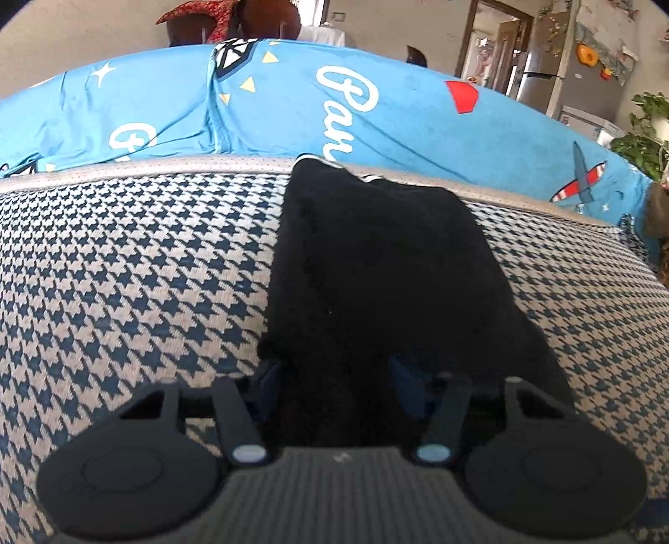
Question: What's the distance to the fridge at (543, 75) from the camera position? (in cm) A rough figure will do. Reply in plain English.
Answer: From the viewpoint of this photo, the fridge at (543, 75) is 149 centimeters away.

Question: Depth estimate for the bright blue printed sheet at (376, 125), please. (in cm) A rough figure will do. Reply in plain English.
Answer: Along the camera's viewing axis, the bright blue printed sheet at (376, 125) is 38 centimeters out.

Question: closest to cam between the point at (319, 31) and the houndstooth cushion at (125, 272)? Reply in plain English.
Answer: Out of the point at (319, 31) and the houndstooth cushion at (125, 272), closest to the camera is the houndstooth cushion at (125, 272).

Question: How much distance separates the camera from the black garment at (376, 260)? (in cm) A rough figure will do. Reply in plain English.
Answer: From the viewpoint of this photo, the black garment at (376, 260) is 21 centimeters away.

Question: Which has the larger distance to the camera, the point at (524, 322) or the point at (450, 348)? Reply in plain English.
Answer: Checking the point at (524, 322) against the point at (450, 348), the farther from the camera turns out to be the point at (524, 322).

